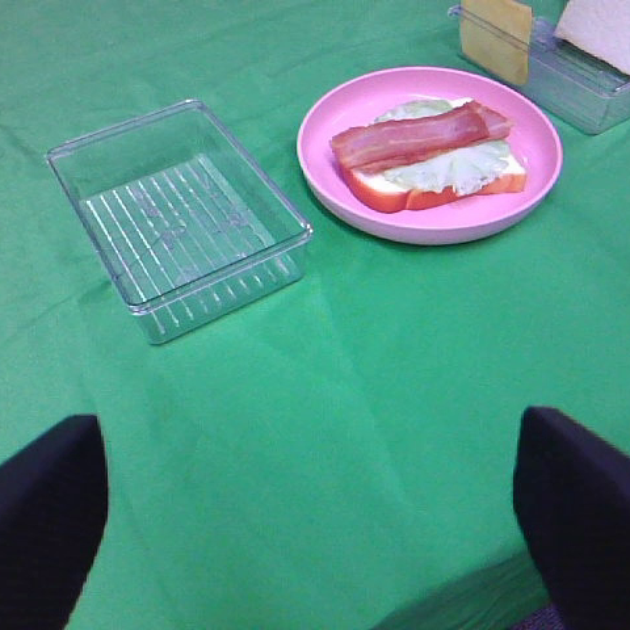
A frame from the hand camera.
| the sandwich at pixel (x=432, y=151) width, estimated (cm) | 14 |
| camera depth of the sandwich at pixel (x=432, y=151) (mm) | 517 |
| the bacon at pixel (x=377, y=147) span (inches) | 6 |
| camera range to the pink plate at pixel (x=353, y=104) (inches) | 23 |
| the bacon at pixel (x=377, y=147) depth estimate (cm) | 52 |
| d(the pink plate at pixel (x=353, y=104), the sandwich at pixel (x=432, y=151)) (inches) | 4 |
